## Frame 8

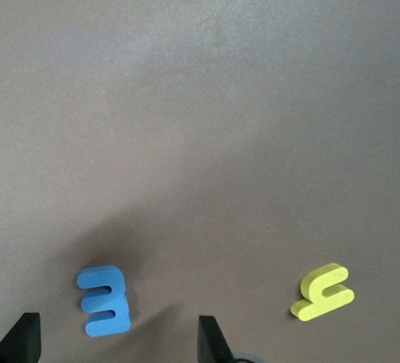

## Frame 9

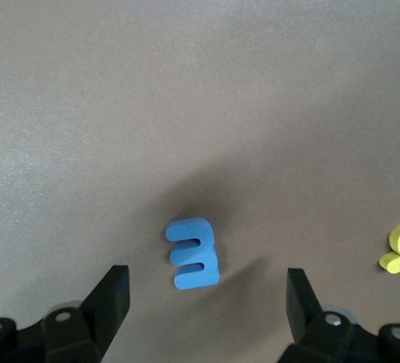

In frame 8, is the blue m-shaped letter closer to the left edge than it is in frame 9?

yes

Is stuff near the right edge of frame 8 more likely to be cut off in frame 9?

yes

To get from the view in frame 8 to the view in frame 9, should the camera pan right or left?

left

